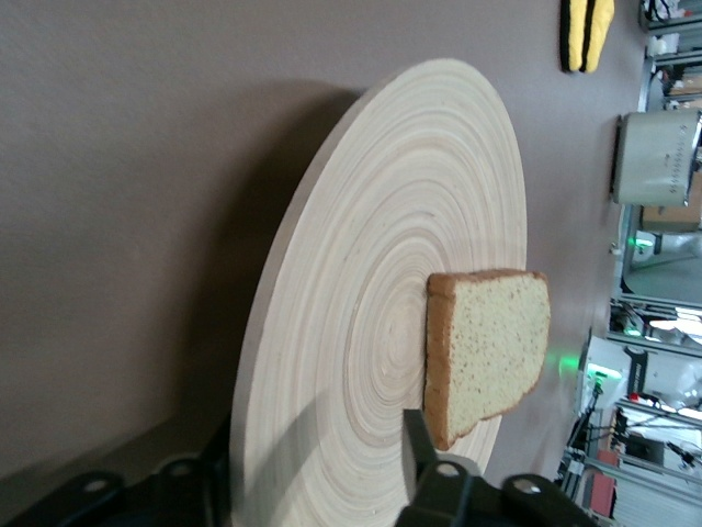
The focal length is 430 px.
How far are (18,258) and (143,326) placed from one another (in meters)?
0.039

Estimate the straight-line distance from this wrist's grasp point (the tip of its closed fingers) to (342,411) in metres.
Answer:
0.042

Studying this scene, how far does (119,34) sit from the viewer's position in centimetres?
11.6

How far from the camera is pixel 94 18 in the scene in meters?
0.111

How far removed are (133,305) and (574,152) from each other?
72.4 cm

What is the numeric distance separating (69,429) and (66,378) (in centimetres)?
1.5

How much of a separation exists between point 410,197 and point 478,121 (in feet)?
0.227

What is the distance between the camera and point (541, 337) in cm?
35.0

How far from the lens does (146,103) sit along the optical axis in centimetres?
12.5

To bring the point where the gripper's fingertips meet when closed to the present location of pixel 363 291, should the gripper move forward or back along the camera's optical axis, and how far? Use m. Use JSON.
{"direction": "forward", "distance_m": 0.045}

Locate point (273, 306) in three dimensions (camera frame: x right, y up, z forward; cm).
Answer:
(-2.3, -1.1, 12.3)

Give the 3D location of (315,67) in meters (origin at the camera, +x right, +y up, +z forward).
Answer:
(-0.017, 0.086, 0.181)

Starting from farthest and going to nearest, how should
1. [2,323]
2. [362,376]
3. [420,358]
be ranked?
[420,358]
[362,376]
[2,323]

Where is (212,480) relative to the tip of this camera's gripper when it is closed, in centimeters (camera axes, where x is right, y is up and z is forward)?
(-3.0, 0.3, -4.6)

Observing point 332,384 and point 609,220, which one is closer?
point 332,384

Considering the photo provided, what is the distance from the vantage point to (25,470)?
112 mm

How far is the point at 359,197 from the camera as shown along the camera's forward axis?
0.573ft

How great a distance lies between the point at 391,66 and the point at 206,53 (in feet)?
0.393

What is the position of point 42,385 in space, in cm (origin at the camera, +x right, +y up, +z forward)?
(-8.3, -3.1, 11.2)

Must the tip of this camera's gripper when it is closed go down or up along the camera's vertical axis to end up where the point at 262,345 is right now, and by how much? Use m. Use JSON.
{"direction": "up", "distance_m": 0.040}

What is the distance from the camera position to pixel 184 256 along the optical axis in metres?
0.142

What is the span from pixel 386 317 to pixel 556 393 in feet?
2.564

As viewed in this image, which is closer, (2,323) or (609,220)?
(2,323)

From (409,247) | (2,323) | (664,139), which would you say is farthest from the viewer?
(664,139)

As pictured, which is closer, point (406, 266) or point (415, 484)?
point (415, 484)

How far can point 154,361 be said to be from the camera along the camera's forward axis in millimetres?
138

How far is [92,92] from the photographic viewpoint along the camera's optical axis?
4.45 inches
